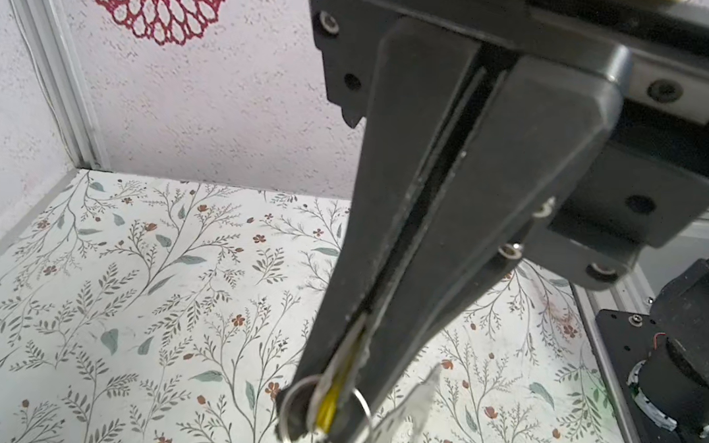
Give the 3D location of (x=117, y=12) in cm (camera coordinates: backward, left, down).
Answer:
(-59.0, 32.8, -26.8)

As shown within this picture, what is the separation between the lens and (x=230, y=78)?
633 mm

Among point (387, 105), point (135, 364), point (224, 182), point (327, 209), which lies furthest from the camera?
point (224, 182)

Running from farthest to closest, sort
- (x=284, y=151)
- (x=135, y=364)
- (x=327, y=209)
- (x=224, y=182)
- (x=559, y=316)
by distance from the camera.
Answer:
1. (x=224, y=182)
2. (x=284, y=151)
3. (x=327, y=209)
4. (x=559, y=316)
5. (x=135, y=364)

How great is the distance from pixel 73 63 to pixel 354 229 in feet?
2.360

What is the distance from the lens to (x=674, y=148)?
0.102 meters

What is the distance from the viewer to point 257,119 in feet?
2.186

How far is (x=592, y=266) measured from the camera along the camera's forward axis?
13.2 centimetres

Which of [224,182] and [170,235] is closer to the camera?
[170,235]

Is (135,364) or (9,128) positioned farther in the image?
(9,128)

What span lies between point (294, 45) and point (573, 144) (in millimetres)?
566

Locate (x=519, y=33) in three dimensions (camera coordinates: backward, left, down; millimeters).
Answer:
(-94, -33, -36)

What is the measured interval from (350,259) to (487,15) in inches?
2.20

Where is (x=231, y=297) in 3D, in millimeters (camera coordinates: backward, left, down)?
(-502, 146, 83)

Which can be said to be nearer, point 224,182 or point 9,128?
point 9,128

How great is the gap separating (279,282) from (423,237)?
0.454 m

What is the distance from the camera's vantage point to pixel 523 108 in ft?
0.288

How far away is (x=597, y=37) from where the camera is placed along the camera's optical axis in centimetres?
9.6

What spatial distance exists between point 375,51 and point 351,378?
0.244 ft

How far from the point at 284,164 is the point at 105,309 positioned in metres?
0.336

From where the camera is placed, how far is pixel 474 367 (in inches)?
18.12

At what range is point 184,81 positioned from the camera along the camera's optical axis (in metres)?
0.641

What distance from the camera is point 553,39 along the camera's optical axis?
3.66 inches
